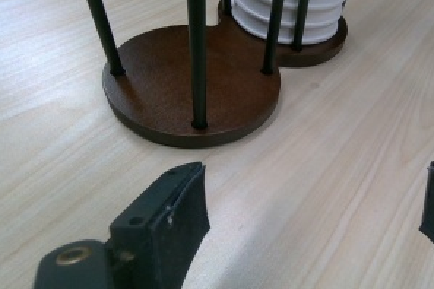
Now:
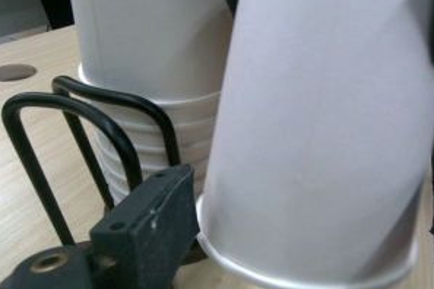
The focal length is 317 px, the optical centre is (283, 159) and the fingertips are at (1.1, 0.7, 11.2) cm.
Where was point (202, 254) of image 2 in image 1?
[308, 62]
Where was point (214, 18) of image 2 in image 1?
out of view
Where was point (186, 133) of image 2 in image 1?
out of view
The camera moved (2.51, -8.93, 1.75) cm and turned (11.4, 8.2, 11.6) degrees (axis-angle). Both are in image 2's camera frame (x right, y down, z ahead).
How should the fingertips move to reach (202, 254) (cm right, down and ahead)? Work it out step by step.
Match in image 1: (308, 62)
Lens distortion: small
With the camera's turn undone = (308, 62) rotated by (-11.4, -8.2, -11.6) degrees = (250, 129)
Parallax in y = 129 − 254 = -125 px
Pixels from centre = 129 − 159 = -30 px
Depth = (focal length × move down − pixels from centre × move ahead) / parallax = (317 × (-8.93) − (-30) × 1.75) / (-125) = (-2830.81 − (-52.5)) / (-125) = -2778.31 / (-125) = 22.2 cm
Right of the camera = (x − centre x) × depth / focal length = (202 − 283) × 22.2 / 317 = -5.7 cm
Down from the camera = (y − centre y) × depth / focal length = (254 − 159) × 22.2 / 317 = 6.7 cm
From the fingertips = (right, down, depth) − fingertips = (-5.7, 6.7, 22.2) − (1.1, 0.7, 11.2) = (-6.8, 6.0, 11.0) cm
Would the fingertips close on that exact spot? no
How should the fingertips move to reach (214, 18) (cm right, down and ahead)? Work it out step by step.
Match in image 1: out of view, so can't triangulate
Depth by eye ≈ 14.4 cm
Right of the camera = (x − centre x) × depth / focal length = (214 − 283) × 14.4 / 317 = -3.1 cm
Down from the camera = (y − centre y) × depth / focal length = (18 − 159) × 14.4 / 317 = -6.4 cm
From the fingertips = (right, down, depth) − fingertips = (-3.1, -6.4, 14.4) − (1.1, 0.7, 11.2) = (-4.2, -7.1, 3.2) cm
Would the fingertips close on that exact spot? no
